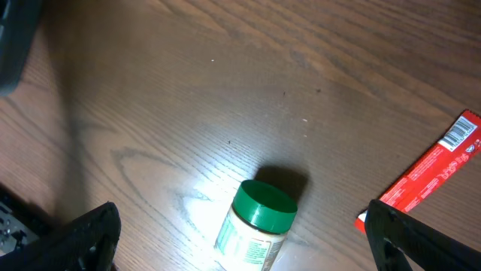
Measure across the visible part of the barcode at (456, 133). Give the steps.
Actual size ≈ 3.2 cm
Edges: (444, 146), (469, 121)
Size in the image = √((469 - 444)² + (146 - 121)²) = 35 px
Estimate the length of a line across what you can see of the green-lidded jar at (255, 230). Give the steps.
Actual size ≈ 6.1 cm
Edges: (226, 216), (281, 244)
Size in the image = √((281 - 226)² + (244 - 216)²) = 62 px
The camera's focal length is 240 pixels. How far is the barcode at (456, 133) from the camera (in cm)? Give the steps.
Depth = focal length · actual size / size in the image = 240 · 3.2 / 35 = 21.9 cm
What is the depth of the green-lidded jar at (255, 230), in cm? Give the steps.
Depth = focal length · actual size / size in the image = 240 · 6.1 / 62 = 23.6 cm
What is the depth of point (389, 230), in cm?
8.0
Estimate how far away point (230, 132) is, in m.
0.305
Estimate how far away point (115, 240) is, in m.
0.094
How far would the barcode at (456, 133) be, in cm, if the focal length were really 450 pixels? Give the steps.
Depth = focal length · actual size / size in the image = 450 · 3.2 / 35 = 41.1 cm
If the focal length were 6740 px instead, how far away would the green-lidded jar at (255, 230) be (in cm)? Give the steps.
Depth = focal length · actual size / size in the image = 6740 · 6.1 / 62 = 663.1 cm
